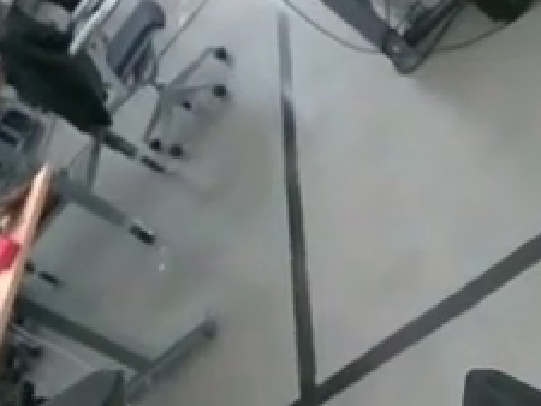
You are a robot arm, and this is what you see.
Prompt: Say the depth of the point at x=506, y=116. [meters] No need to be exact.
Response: Roughly 2.14 m.

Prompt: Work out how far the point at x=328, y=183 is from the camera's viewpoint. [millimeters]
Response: Estimated at 2708 mm.

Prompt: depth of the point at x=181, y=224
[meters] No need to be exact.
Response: 3.56 m, roughly.

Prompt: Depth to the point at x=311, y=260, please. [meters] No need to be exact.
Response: It's 2.53 m away.

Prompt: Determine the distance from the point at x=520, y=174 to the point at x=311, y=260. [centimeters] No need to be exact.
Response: I get 78 cm.

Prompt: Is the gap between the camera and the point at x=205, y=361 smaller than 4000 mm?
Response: yes

